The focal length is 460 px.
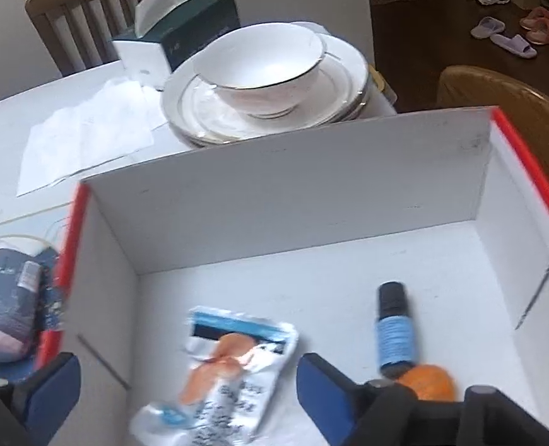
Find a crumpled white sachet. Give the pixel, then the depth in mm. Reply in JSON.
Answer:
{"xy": [219, 388], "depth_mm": 276}

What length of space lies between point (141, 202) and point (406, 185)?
0.184m

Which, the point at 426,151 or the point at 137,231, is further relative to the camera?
the point at 137,231

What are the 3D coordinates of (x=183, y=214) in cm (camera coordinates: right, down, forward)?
(-6.3, -0.6, 32.3)

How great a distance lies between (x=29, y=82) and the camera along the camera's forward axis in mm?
1259

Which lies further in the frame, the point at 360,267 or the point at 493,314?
the point at 360,267

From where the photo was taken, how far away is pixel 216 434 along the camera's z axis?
0.261 m

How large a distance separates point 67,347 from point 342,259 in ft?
0.676

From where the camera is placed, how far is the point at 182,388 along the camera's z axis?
29.7 cm

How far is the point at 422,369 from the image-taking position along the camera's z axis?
25.5 centimetres

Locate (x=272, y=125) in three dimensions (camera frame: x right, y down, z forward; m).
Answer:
(0.000, -0.088, 0.423)

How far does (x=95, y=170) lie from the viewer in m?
0.473

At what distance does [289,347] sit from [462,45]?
2.077m

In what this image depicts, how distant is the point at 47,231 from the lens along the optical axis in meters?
0.423

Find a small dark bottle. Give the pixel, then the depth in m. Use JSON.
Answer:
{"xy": [394, 326], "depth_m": 0.282}

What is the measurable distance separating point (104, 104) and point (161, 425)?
42.6cm

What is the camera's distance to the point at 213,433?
261mm

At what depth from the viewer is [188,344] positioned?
29.7 centimetres

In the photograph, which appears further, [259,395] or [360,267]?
[360,267]
